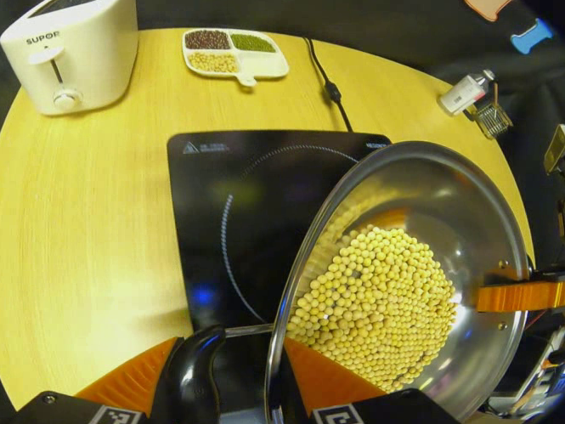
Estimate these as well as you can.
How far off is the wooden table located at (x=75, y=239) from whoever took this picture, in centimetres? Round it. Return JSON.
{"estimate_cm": 20}
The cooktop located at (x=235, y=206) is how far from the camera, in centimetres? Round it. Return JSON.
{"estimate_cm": 23}
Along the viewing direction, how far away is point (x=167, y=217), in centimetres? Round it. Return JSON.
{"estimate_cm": 24}
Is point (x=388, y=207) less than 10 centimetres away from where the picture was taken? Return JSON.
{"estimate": false}
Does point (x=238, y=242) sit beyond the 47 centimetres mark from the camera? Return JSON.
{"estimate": false}
